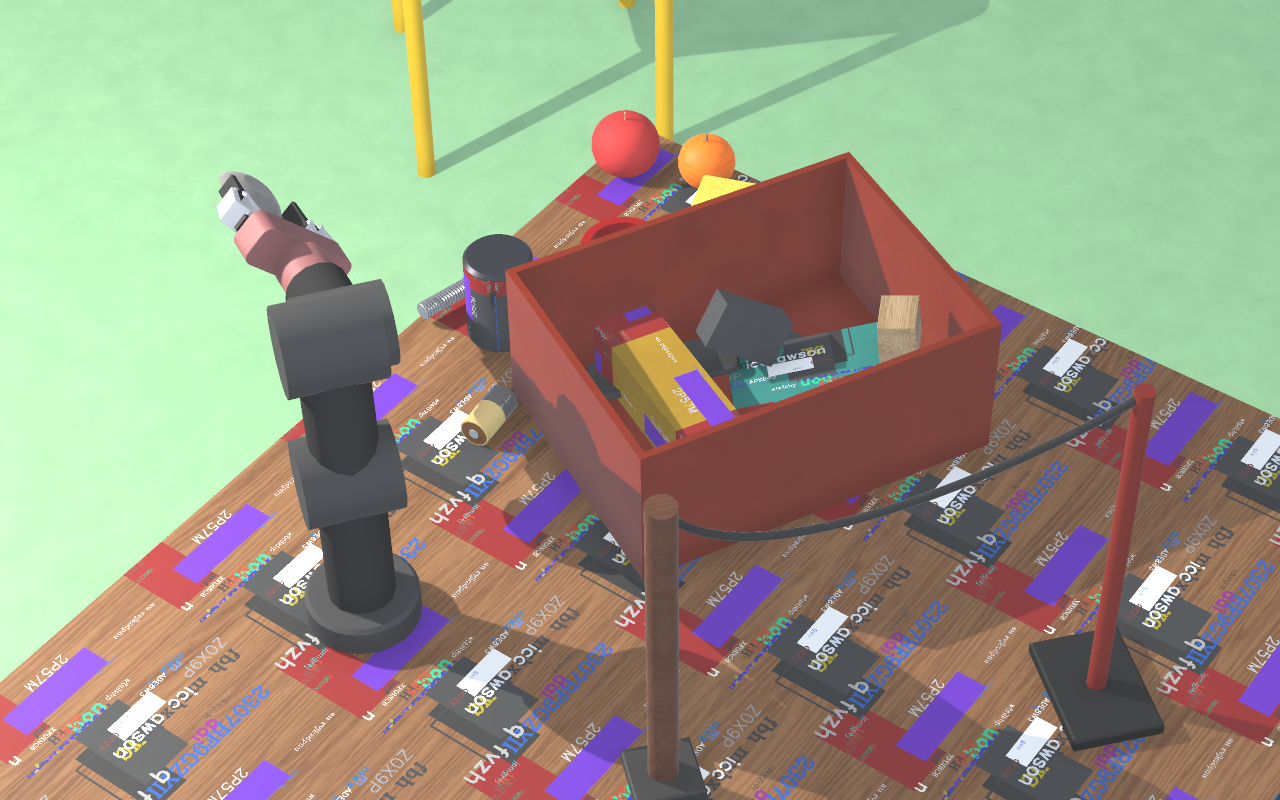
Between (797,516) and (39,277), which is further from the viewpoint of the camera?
(39,277)

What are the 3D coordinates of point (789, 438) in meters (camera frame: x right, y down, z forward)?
(0.145, 0.037, 2.640)

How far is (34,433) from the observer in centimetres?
388.3

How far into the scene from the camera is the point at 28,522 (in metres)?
3.76

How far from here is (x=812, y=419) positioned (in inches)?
103.86

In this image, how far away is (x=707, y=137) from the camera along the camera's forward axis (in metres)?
3.06

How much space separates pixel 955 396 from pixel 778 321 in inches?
7.61

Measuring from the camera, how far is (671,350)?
108.41 inches

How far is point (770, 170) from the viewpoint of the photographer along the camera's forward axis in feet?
14.03

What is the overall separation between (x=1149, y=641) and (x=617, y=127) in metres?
0.87

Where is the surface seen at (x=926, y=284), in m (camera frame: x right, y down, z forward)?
(0.294, -0.118, 2.789)

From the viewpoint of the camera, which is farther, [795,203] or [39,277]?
[39,277]

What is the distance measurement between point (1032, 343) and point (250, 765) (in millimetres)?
958

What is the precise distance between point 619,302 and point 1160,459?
58.0cm

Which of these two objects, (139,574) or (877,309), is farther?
(877,309)

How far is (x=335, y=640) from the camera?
2602 millimetres

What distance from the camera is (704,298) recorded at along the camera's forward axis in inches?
114.26
